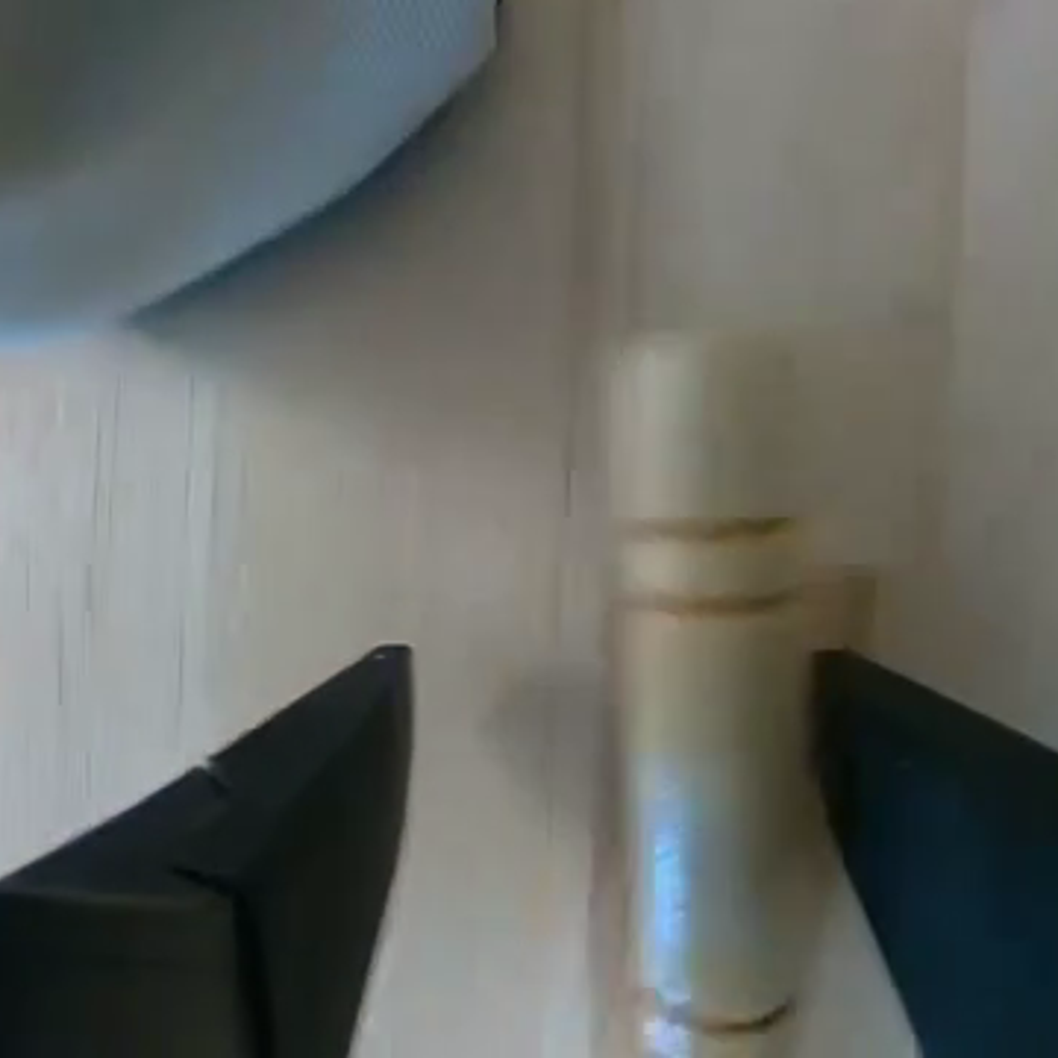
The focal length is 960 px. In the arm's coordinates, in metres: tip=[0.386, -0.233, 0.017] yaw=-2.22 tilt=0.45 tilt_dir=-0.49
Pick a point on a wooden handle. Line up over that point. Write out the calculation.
Wooden handle: at (712, 656)
Where the gripper would land: (609, 703)
Gap right in the image: about 0.011 m
Gap up in the image: about 0.006 m
Image right, in the arm's axes = (cos(yaw), sin(yaw)) = (cos(-2.22), sin(-2.22)) = (-0.605, -0.797)
Image up, in the arm's axes = (-sin(yaw), cos(yaw)) = (0.797, -0.605)
Move = gap right * image right + gap up * image up = 0.011 * (-0.605, -0.797) + 0.006 * (0.797, -0.605) = (-0.002, -0.012) m
New position = tip + move = (0.386, -0.233) + (-0.002, -0.012) = (0.384, -0.245) m
Distance to move = sqrt((-0.002)^2 + (-0.012)^2) = 0.012 m
Lined up before the move (within 0.02 m)? 0.012 < 0.02, so yes
